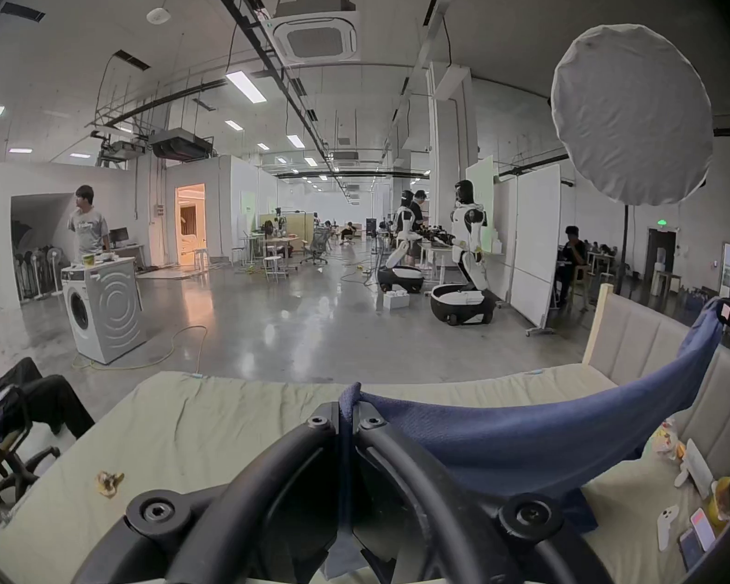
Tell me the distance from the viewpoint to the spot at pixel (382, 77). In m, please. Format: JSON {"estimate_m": 4.90}
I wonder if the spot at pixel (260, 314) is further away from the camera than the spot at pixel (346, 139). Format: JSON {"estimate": false}
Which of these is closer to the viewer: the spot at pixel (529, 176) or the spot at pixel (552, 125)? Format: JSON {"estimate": "spot at pixel (529, 176)"}
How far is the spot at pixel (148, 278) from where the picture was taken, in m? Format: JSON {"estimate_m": 4.86}
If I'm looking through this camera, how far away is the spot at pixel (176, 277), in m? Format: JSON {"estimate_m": 4.79}
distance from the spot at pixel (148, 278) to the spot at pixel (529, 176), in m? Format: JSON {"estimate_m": 7.55}
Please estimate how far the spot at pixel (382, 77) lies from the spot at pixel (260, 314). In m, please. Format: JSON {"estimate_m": 5.92}
